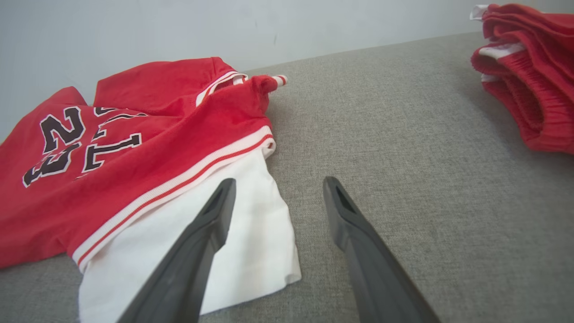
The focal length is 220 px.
From where the camera sits, does the spot at (232, 281) lie nearer than the spot at (297, 121)?
yes
Estimate the camera's range to the spot at (126, 159).
about 16.3 centimetres
Is the camera closer to the spot at (366, 237) than to the spot at (63, 168)?
yes
Is the camera more than 6 centimetres away from the spot at (372, 179)?
yes
camera to the spot at (493, 183) distance pls
about 12.6 centimetres
For the log: distance between the spot at (63, 168) and the spot at (372, 179)?
about 26.5 centimetres
